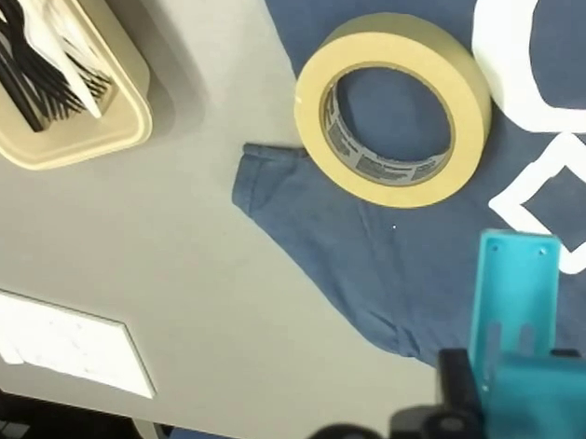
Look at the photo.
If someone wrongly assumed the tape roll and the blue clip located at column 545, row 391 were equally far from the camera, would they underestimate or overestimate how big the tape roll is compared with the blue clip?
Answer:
Underestimate
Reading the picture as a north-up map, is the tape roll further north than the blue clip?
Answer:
Yes
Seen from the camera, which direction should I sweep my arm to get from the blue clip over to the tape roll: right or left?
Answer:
Left
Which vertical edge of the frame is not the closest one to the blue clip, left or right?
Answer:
Left
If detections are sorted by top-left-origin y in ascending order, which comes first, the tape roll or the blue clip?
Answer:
The tape roll
